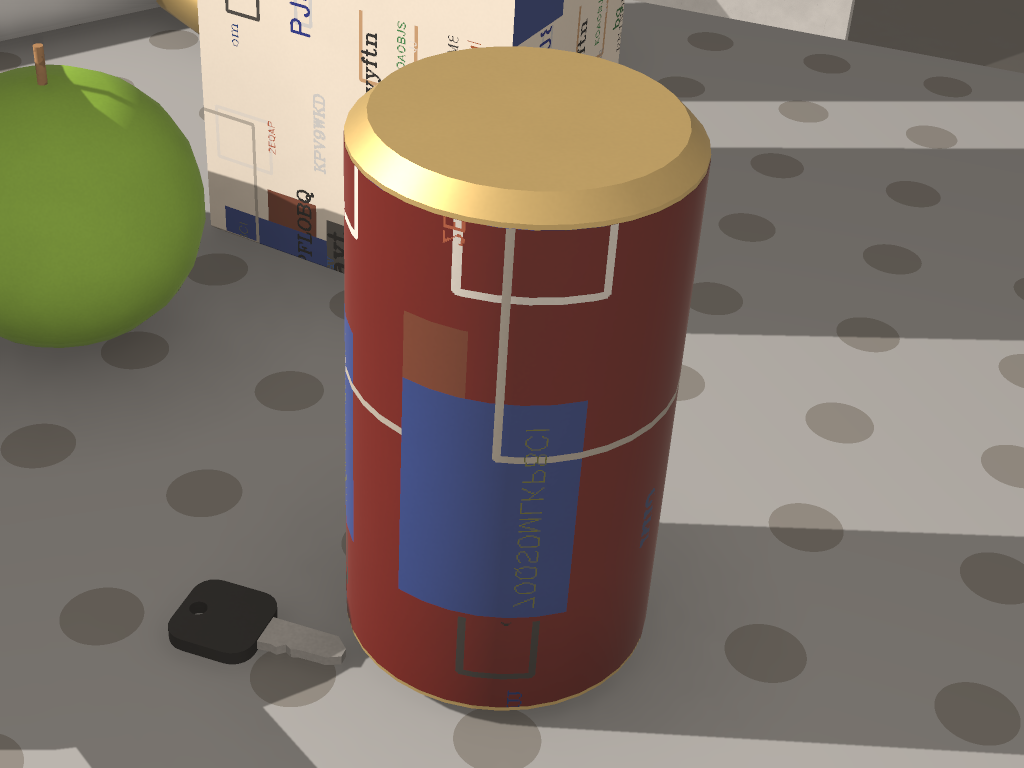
### Which lies at a shorter distance from the camera: the spot at (238, 203) or the can near (512, 365)?
can near (512, 365)

### Which lies at a shorter distance from the camera: the spot at (501, 376) or the key near (244, 627)?
spot at (501, 376)

### Which lies at a shorter distance from the camera: the spot at (18, 155) or the spot at (616, 313)?
spot at (616, 313)

### Which lies at a shorter distance from the camera: the spot at (420, 253) or the spot at (905, 571)?
spot at (420, 253)

### please estimate depth for the spot at (6, 244)
Measure in meters. Number only.
0.386

### Distance between the key near (244, 627) and the spot at (501, 376) please
Measure in meters. Number only.
0.101

